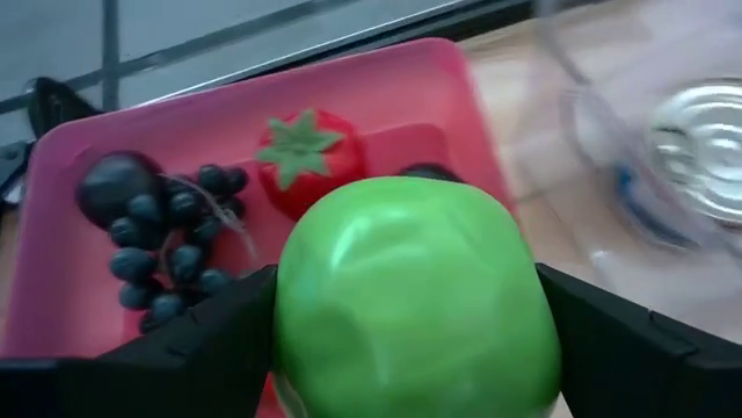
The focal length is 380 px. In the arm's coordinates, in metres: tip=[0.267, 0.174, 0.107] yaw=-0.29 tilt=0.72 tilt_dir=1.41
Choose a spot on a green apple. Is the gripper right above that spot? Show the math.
Green apple: at (412, 296)
Spot straight below the gripper: (409, 277)
Error right in the image ≈ 0.002 m
Error up in the image ≈ -0.010 m
Image right, in the arm's axes = (cos(yaw), sin(yaw)) = (cos(-0.29), sin(-0.29)) = (0.958, -0.286)
Image up, in the arm's axes = (-sin(yaw), cos(yaw)) = (0.286, 0.958)
Move = error right × image right + error up × image up = 0.002 × (0.958, -0.286) + (-0.010) × (0.286, 0.958) = (-0.001, -0.010) m
Goal = tip + move = (0.267, 0.174) + (-0.001, -0.010) = (0.266, 0.164) m
Distance to move = √((-0.001)² + (-0.010)²) = 0.010 m
Lined up (within 0.02 m)? 0.010 < 0.02, so yes
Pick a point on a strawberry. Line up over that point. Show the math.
Strawberry: at (304, 157)
Spot straight below the gripper: (409, 277)
Error right in the image ≈ -0.054 m
Error up in the image ≈ 0.077 m
Image right, in the arm's axes = (cos(yaw), sin(yaw)) = (cos(-0.29), sin(-0.29)) = (0.958, -0.286)
Image up, in the arm's axes = (-sin(yaw), cos(yaw)) = (0.286, 0.958)
Move = error right × image right + error up × image up = -0.054 × (0.958, -0.286) + 0.077 × (0.286, 0.958) = (-0.030, 0.089) m
Goal = tip + move = (0.267, 0.174) + (-0.030, 0.089) = (0.237, 0.263) m
Distance to move = √((-0.030)² + 0.089²) = 0.094 m
Lined up before the move (within 0.02 m)? 0.094 ≥ 0.02, so no
